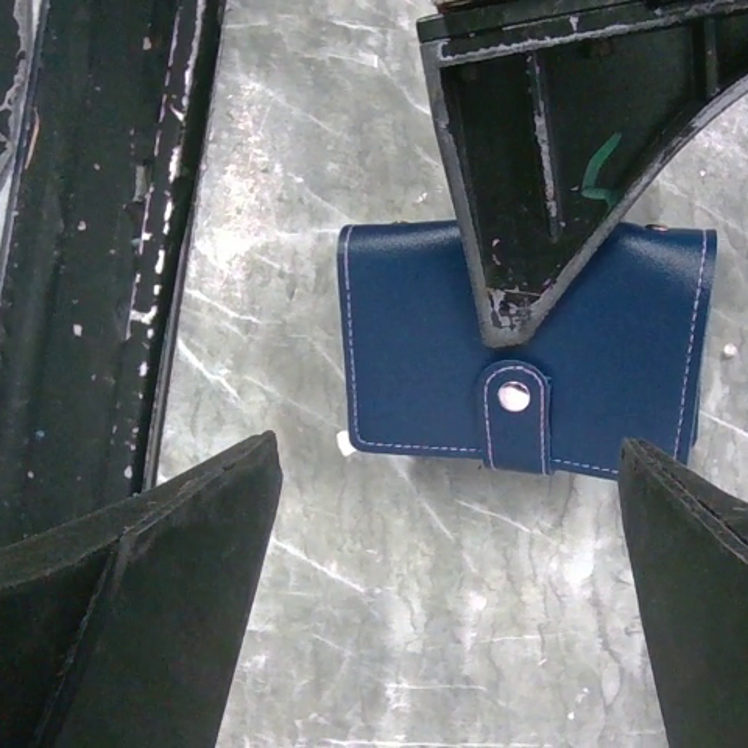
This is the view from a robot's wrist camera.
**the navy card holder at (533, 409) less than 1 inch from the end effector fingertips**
nope

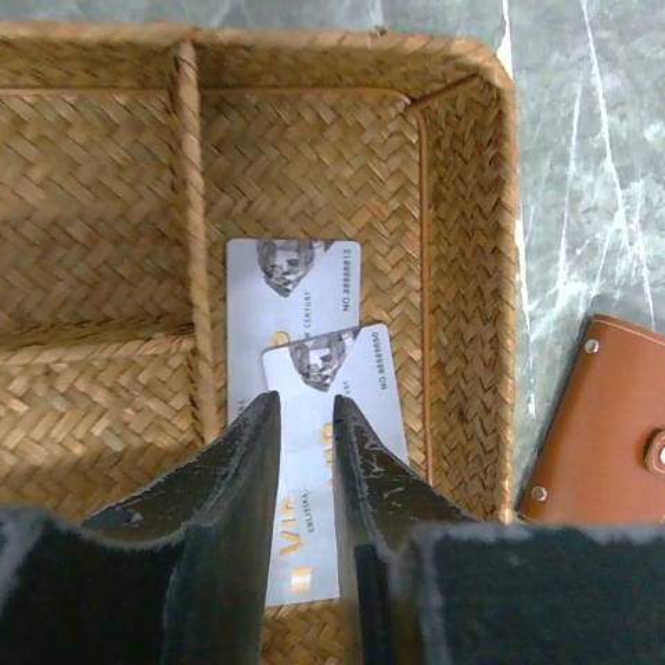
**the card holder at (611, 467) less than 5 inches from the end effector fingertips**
nope

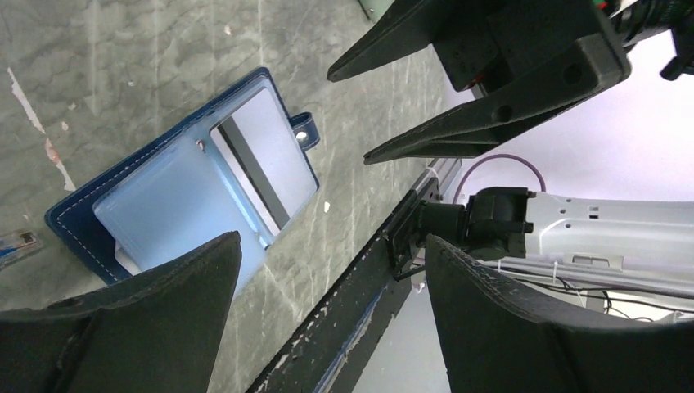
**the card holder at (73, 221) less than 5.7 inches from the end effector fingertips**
yep

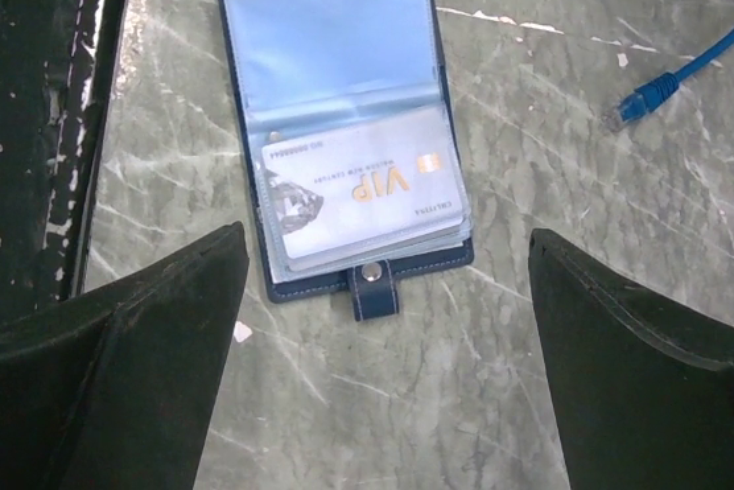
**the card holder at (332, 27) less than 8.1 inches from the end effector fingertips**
yep

